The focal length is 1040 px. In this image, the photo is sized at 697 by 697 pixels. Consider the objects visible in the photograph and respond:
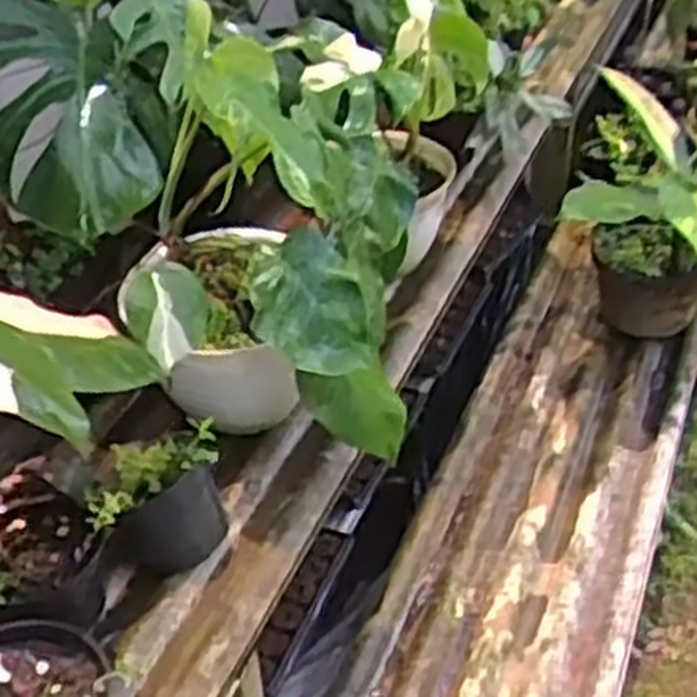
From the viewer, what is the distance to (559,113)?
178.8 centimetres

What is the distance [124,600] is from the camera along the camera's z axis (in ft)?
3.560

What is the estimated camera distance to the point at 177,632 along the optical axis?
105.2 centimetres

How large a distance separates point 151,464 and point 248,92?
0.394m

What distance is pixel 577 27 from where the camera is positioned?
2.343 m

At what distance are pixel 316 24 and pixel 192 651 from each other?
0.750 m

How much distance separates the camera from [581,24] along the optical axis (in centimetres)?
233.7

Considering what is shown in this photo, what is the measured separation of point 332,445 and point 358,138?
35.6 cm

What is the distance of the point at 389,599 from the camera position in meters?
1.421

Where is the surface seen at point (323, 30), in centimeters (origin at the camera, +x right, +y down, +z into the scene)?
(-3.1, -39.0, 128.2)

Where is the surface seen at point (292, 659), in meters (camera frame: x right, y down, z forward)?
(-0.073, 0.410, 1.373)

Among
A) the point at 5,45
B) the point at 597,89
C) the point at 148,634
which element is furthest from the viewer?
the point at 597,89

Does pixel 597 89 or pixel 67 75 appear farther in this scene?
pixel 597 89

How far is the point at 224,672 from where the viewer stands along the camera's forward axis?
1.005m

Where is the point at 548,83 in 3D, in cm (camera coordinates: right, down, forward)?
(39.1, -51.9, 202.5)

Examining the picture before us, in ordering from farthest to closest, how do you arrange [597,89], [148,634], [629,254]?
[597,89] → [629,254] → [148,634]

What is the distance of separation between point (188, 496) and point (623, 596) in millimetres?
680

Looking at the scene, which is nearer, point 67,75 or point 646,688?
point 67,75

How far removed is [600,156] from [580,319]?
1.500ft

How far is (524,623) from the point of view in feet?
4.596

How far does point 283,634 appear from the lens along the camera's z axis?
134.4 cm

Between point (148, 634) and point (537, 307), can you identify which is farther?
point (537, 307)

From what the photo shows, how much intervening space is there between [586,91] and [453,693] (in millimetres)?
1323
